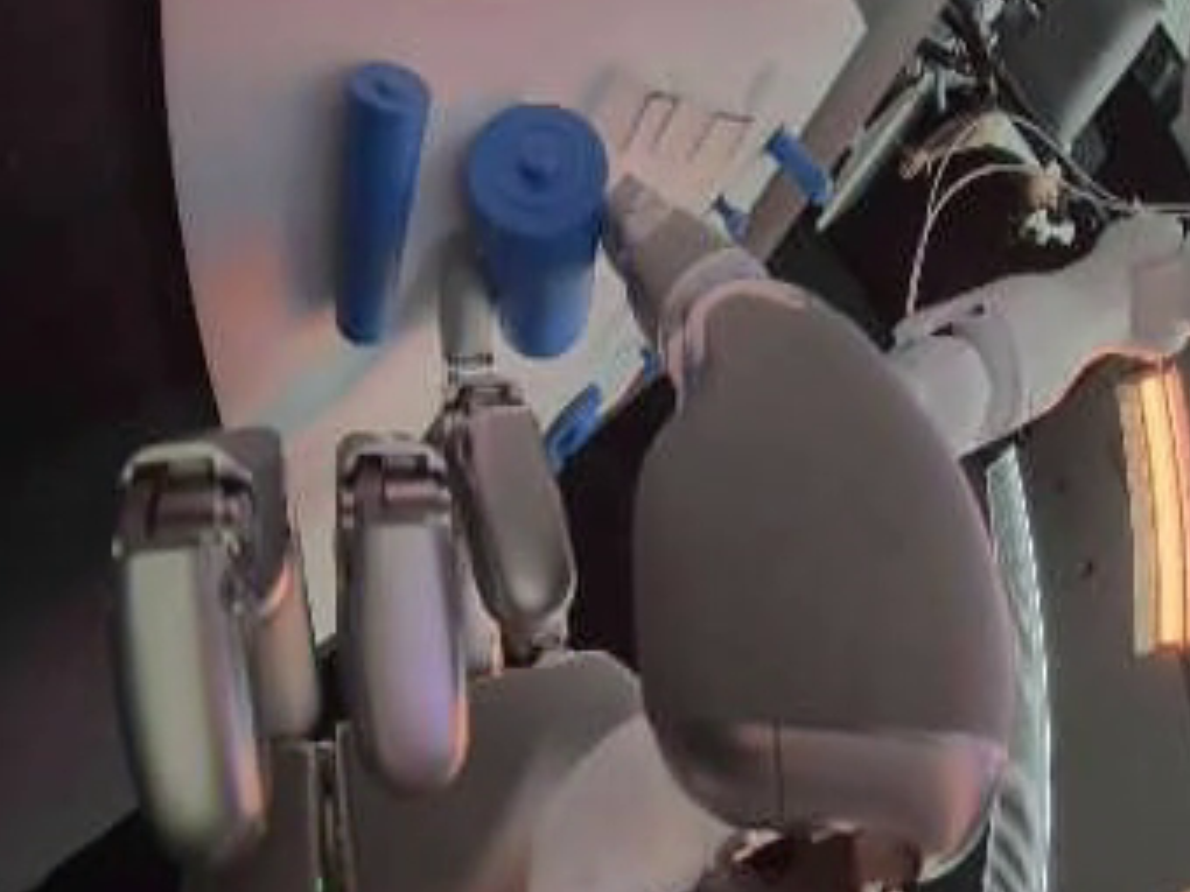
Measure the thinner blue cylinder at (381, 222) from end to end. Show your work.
Physical size ≈ 4.9 cm
Endpoints: (376, 341), (388, 65)
Size in the image = √((388 − 376)² + (341 − 65)²) = 276 px
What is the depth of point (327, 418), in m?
0.14
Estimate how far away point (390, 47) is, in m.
0.07
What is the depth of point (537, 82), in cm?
10.7
